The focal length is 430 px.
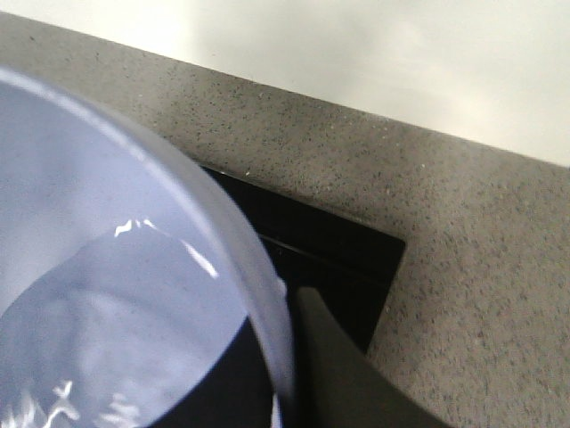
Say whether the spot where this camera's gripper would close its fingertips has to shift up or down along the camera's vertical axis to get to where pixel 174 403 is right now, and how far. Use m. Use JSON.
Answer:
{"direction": "down", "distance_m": 0.042}

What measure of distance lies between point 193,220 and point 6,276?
0.085 metres

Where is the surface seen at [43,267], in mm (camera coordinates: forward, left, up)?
(173, 96, -25)

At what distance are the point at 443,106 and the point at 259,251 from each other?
11.92 inches

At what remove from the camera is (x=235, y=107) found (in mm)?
452

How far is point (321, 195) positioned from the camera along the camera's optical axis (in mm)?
395

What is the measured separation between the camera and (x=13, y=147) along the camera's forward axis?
0.152 metres

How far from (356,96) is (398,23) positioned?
0.102 meters

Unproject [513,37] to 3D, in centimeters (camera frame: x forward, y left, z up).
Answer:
(28.7, -14.7, 10.9)

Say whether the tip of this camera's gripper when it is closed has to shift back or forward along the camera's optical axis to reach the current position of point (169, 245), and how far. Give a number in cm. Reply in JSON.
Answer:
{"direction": "forward", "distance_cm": 5.1}

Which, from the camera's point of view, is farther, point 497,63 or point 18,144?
point 497,63

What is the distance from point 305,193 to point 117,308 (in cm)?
24.7

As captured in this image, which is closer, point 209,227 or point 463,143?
point 209,227

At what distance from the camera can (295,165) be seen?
0.413m

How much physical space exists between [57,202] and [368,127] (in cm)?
30.5

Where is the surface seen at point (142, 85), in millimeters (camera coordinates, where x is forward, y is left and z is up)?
(487, 162, 133)

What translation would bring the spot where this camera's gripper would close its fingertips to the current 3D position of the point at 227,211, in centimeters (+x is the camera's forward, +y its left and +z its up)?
(2.2, 2.0, 3.0)

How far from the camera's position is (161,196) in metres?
0.161

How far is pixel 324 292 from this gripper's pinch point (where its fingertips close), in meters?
0.246

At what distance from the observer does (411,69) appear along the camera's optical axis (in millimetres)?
350

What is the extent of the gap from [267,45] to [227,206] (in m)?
0.296

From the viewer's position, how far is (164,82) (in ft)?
1.585

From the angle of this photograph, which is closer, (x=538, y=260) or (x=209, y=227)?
(x=209, y=227)

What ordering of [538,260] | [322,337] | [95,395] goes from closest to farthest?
[322,337]
[95,395]
[538,260]

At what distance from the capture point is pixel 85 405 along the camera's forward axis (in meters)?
0.164

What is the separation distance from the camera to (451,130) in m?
0.400

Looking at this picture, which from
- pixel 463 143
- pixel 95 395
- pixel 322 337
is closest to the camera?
pixel 322 337
